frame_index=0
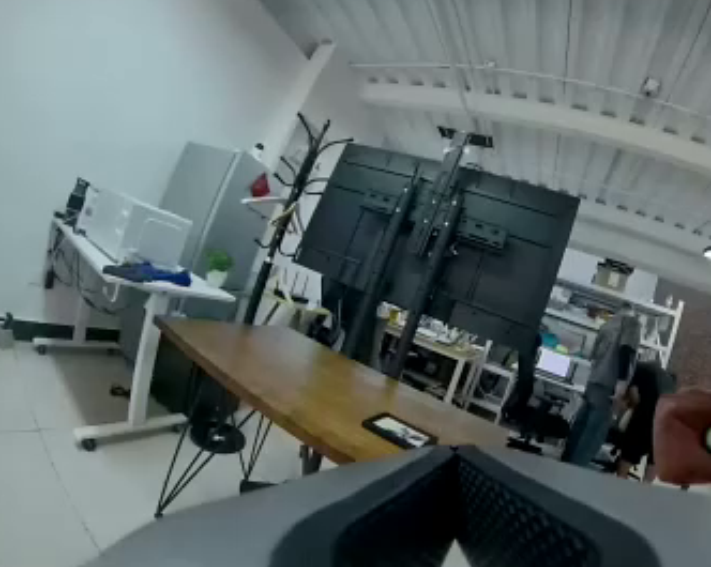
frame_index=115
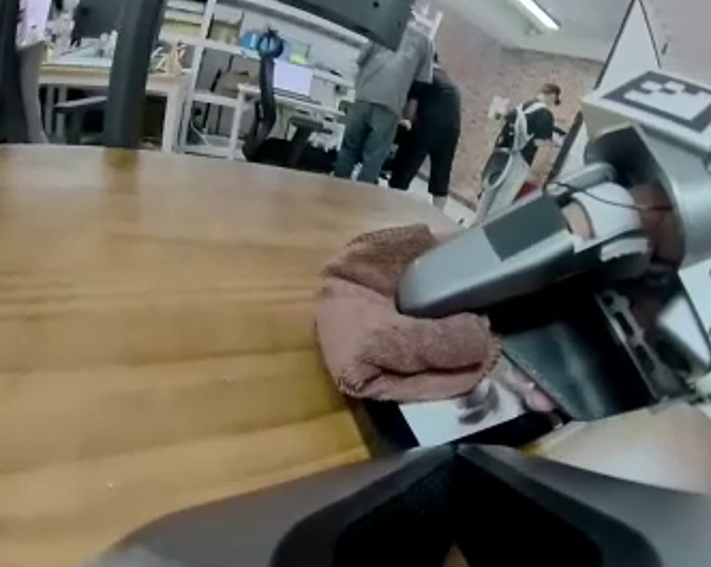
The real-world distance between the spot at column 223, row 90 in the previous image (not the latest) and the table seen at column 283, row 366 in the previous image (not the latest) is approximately 7.3 feet.
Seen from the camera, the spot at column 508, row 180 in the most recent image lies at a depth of 9.5 feet.
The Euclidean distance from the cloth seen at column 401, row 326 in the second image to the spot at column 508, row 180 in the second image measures 10.9 feet.
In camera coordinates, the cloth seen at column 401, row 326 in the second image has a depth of 0.4 feet.
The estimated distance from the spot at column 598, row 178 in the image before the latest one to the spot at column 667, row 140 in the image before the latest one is 3.6 feet.
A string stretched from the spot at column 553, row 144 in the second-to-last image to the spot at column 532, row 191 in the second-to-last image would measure 6.3 feet.
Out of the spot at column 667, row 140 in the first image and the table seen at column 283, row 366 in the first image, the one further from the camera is the spot at column 667, row 140 in the first image.
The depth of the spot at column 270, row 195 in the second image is 1.2 feet.
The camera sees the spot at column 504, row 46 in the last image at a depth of 11.0 feet.
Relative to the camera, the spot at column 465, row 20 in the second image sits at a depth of 10.4 feet.
